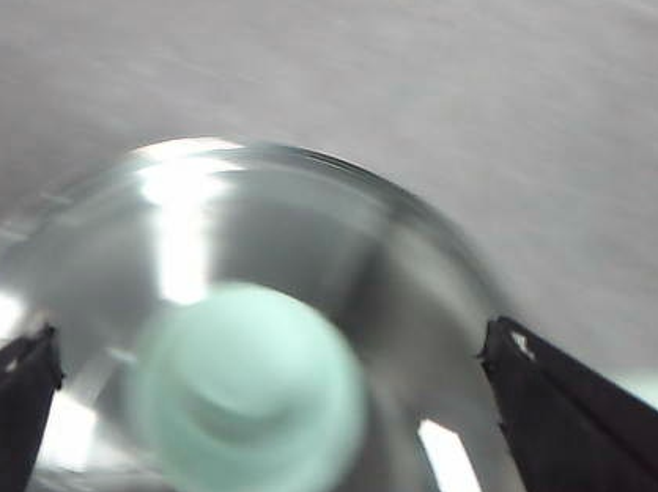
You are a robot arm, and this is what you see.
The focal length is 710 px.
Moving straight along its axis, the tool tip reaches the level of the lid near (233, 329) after 0.019 metres.
